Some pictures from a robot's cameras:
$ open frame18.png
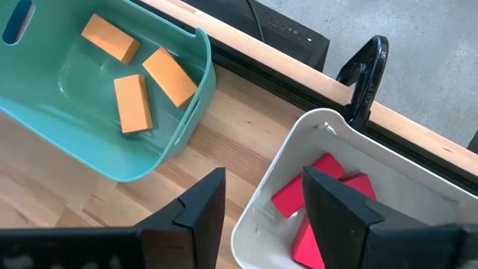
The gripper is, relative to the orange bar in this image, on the right.
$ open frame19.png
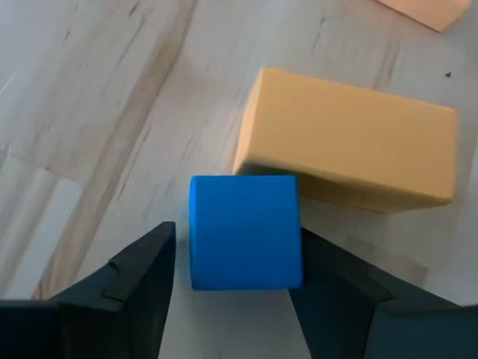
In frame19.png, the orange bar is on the right.
